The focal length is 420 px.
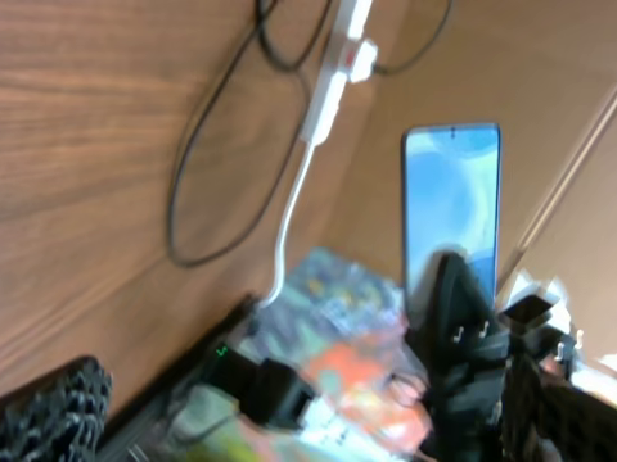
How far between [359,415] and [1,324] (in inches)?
45.98

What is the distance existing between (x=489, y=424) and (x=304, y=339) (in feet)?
3.075

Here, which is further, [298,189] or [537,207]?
[537,207]

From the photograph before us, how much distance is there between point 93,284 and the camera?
324mm

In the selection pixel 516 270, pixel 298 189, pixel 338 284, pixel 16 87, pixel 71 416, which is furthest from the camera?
pixel 338 284

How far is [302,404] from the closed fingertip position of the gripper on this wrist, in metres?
0.487

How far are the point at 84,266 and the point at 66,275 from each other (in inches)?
0.62

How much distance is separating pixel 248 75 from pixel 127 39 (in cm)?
16.0

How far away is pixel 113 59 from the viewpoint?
9.77 inches

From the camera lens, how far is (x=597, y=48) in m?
0.774

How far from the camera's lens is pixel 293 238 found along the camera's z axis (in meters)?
0.830

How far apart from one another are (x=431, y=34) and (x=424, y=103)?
0.139 m

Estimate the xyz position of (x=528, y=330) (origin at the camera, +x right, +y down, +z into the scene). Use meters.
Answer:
(0.185, 0.084, 0.347)

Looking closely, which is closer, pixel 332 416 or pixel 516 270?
pixel 332 416

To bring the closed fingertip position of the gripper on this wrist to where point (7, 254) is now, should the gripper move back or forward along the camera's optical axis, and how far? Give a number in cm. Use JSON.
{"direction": "forward", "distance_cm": 14.5}

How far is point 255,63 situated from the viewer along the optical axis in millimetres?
399

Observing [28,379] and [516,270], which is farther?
[516,270]

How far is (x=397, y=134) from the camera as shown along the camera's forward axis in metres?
0.950

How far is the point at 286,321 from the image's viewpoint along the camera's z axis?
124.4 centimetres

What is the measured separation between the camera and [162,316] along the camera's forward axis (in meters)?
0.458

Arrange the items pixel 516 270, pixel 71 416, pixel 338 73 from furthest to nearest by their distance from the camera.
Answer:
pixel 516 270 > pixel 338 73 > pixel 71 416

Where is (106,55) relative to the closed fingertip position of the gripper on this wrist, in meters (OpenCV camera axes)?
(-0.117, -0.136, 0.147)

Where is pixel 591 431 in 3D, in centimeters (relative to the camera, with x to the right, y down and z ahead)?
(4.6, 3.3, 6.7)

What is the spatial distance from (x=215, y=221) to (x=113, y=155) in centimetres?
19.5

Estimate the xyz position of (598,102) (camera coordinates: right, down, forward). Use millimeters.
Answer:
(562, -251, 799)

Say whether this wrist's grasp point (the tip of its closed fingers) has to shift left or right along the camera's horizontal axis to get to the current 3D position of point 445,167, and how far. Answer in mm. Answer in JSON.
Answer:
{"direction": "right", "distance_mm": 101}

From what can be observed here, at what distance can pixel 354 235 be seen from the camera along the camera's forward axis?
1073 millimetres
